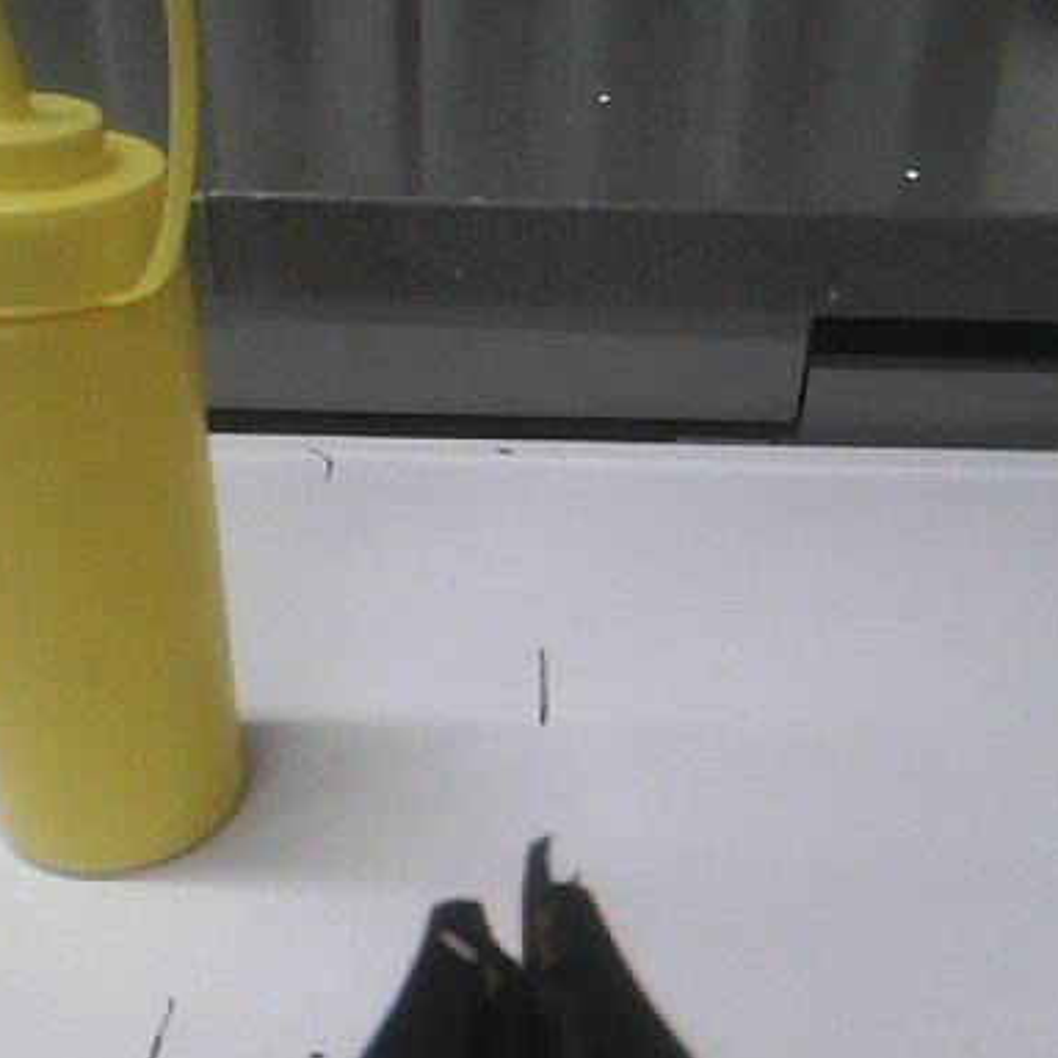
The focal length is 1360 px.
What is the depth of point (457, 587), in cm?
44.8
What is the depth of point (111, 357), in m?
0.26
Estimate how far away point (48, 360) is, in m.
0.26
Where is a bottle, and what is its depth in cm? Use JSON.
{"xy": [17, 225], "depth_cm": 24.3}
